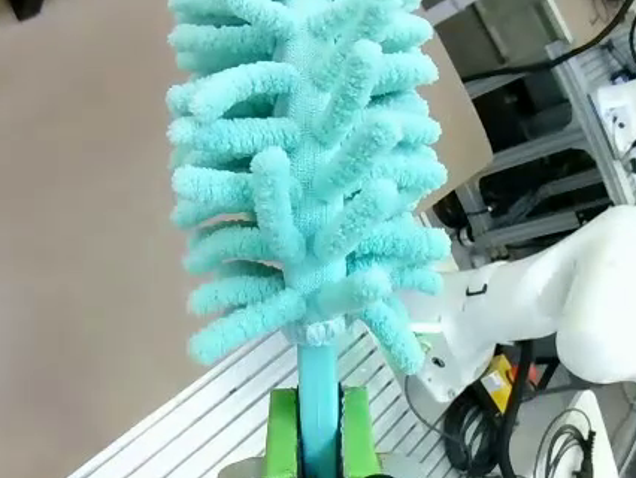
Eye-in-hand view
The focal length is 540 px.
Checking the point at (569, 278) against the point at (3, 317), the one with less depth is the point at (3, 317).
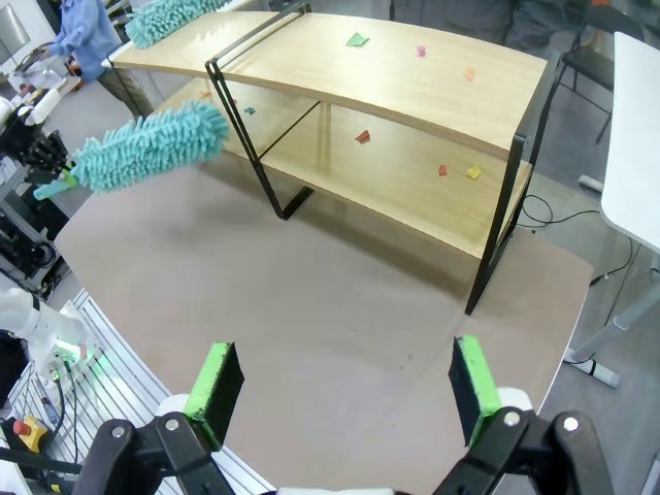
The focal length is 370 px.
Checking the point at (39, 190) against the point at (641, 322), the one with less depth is the point at (39, 190).
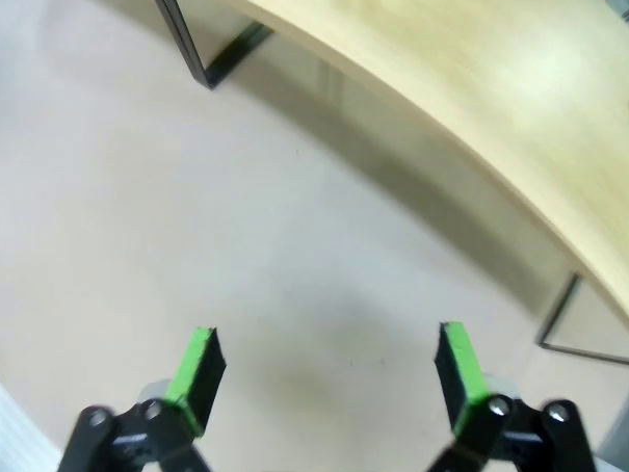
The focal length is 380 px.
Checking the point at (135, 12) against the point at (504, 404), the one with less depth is the point at (504, 404).
